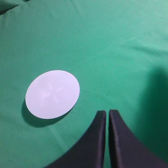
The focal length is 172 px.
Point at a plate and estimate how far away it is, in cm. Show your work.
Pixel: (53, 94)
Edge pixels: (27, 107), (78, 81)
Apparent span = √((78 - 27)² + (107 - 81)²) = 57 px
Physical span ≈ 12.0 cm
Distance = focal length · physical span / apparent span = 172 · 12.0 / 57 = 36.2 cm
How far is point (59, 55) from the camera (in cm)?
44.6
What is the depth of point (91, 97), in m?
0.365
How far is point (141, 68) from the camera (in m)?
0.375
